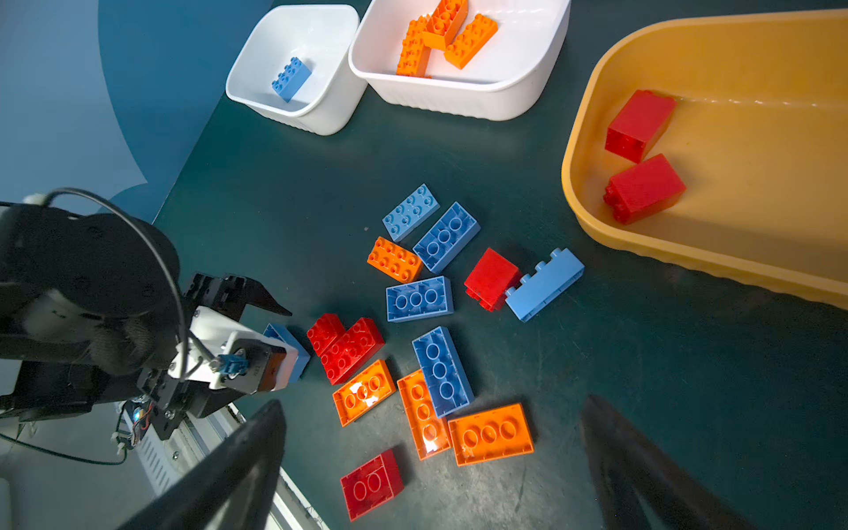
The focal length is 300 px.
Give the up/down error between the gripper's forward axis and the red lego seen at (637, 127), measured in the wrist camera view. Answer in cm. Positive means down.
-6.5
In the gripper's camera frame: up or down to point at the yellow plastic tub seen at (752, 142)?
up
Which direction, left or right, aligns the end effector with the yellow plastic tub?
right
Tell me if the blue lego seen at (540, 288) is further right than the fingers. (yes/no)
yes
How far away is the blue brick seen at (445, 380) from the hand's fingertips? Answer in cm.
18.4
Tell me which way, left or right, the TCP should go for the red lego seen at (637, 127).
right
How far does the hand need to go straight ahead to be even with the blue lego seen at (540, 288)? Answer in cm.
14.4
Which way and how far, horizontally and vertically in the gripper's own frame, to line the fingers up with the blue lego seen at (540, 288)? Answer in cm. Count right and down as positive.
[9.5, 4.3]
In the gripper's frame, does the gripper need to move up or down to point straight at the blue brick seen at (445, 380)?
down
